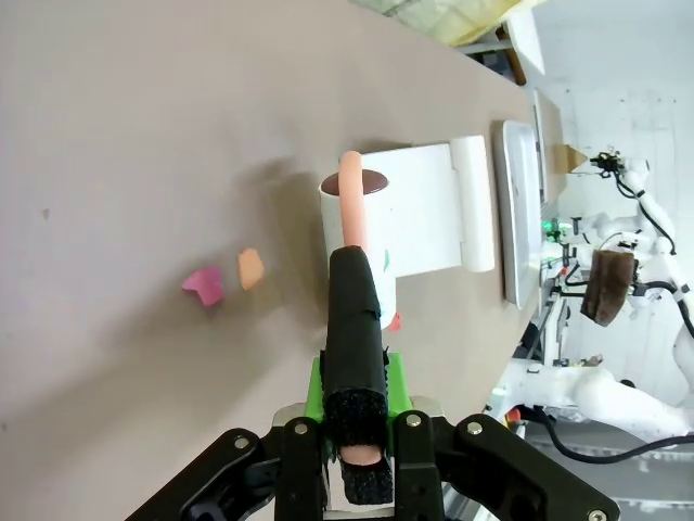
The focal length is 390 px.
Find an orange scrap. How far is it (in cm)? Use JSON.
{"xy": [251, 268], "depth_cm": 22.8}
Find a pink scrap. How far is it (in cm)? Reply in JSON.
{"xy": [204, 284], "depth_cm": 20.2}
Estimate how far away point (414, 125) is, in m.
0.384
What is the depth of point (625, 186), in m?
1.672
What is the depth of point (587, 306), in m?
0.762
